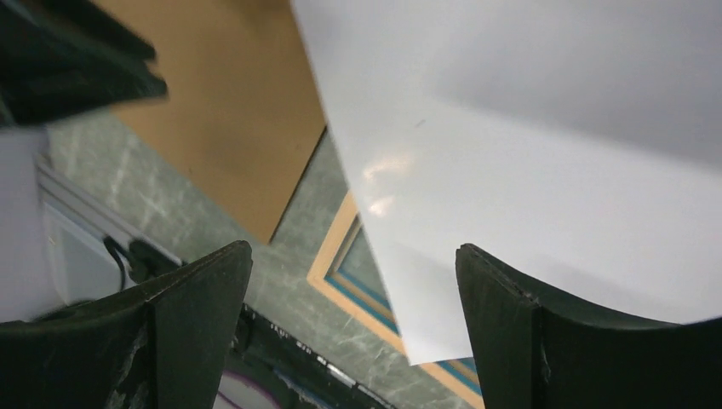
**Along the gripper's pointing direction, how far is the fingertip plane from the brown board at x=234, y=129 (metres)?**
Around 0.187 metres.

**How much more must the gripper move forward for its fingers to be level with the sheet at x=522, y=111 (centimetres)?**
Around 11.6 centimetres.

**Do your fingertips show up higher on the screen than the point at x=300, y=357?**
Yes.

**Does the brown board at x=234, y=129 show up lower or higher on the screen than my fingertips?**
Higher.

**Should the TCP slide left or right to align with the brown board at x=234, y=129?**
Left.

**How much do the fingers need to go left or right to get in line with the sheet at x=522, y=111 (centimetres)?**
Right 10.5 centimetres.

